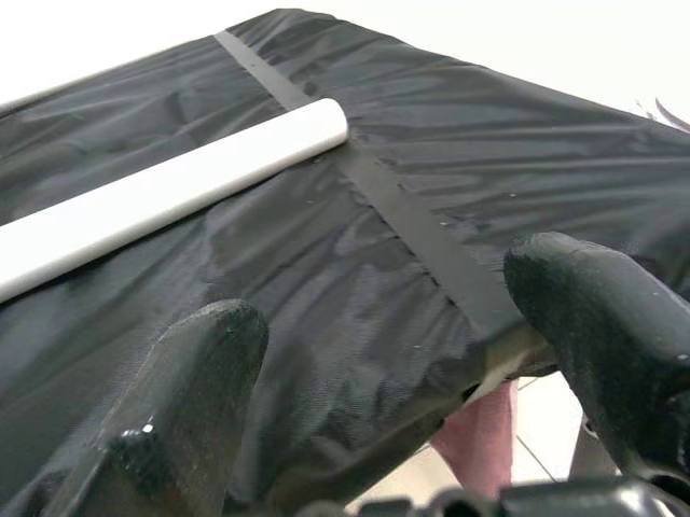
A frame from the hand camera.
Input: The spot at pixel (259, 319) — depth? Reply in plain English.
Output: The distance from the camera to the spot at pixel (259, 319) is 10.0 cm.
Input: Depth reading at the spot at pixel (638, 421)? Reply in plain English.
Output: The range from the camera to the spot at pixel (638, 421) is 6.3 cm.
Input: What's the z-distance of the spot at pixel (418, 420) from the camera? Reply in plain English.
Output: The distance from the camera to the spot at pixel (418, 420) is 12.2 cm.
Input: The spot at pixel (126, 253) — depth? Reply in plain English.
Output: The distance between the lens and the spot at pixel (126, 253) is 17.7 cm.
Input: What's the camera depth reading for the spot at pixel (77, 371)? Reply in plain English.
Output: The camera depth at the spot at pixel (77, 371) is 13.9 cm.
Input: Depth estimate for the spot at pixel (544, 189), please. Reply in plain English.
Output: From where the picture was taken, the spot at pixel (544, 189) is about 16.6 cm away.
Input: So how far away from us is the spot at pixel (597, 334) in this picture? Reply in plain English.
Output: In this image, the depth of the spot at pixel (597, 334) is roughly 6.9 cm.
